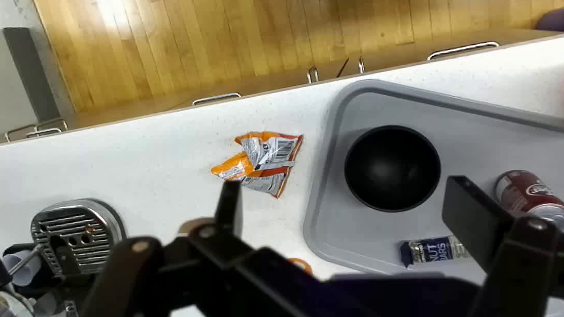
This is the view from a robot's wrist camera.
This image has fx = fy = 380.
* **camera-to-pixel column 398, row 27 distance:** 129.6 cm
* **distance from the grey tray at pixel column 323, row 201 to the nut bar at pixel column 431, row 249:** 17.5 cm
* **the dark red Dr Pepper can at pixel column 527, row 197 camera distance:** 46.0 cm
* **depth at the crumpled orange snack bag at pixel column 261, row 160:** 55.1 cm
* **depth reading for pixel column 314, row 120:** 57.0 cm
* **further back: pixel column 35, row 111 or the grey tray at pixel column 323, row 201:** pixel column 35, row 111
